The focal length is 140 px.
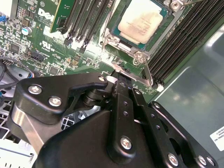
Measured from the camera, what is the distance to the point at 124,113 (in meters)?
0.084

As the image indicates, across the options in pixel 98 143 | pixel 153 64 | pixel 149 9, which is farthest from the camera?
pixel 153 64

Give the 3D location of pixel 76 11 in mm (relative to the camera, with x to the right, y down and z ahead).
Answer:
(-41, -85, 161)

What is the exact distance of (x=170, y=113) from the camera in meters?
0.189

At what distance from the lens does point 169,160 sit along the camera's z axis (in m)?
0.063

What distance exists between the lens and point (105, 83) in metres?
0.114

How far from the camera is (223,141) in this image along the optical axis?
4.73 inches

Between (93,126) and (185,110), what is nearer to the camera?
(93,126)

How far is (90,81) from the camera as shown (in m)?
0.103

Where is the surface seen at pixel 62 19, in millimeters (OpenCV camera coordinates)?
(-54, -70, 152)

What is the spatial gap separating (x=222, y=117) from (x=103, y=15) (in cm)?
16.5

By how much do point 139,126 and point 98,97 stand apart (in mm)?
39

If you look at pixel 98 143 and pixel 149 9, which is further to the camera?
pixel 149 9

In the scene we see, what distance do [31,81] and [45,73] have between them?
15.4 centimetres

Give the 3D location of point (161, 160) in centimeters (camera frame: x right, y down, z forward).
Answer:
(2.3, 3.6, 6.4)

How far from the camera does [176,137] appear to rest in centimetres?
9.7

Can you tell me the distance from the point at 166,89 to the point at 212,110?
82 mm

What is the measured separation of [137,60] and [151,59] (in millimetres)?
19

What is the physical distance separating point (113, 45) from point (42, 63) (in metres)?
0.109

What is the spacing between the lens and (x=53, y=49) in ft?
0.627

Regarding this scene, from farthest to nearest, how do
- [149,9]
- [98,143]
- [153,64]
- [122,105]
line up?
[153,64] → [149,9] → [122,105] → [98,143]

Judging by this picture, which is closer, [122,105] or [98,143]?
[98,143]

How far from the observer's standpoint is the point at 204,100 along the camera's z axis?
0.153 meters
